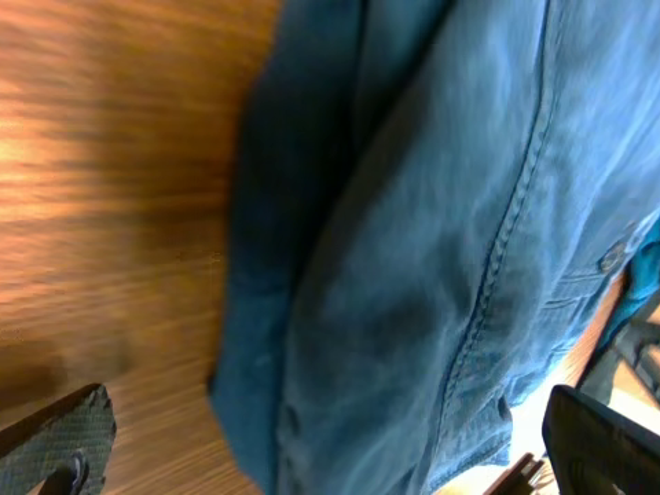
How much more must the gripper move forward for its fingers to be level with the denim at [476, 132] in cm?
6.8
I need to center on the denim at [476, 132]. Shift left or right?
right
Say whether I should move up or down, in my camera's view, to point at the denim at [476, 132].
up
